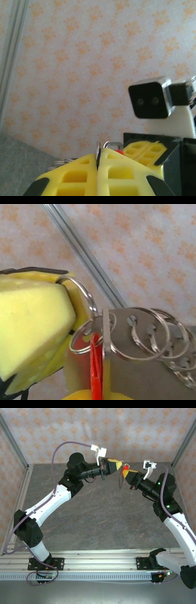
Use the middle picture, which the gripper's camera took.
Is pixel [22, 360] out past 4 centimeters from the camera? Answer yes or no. Yes
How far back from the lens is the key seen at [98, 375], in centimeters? 7.9 centimeters
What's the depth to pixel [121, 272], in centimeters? 88.2 centimeters
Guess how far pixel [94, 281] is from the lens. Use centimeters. 95.1 centimeters
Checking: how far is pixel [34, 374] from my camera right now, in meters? 0.119 meters
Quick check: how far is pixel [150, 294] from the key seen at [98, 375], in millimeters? 794 millimeters
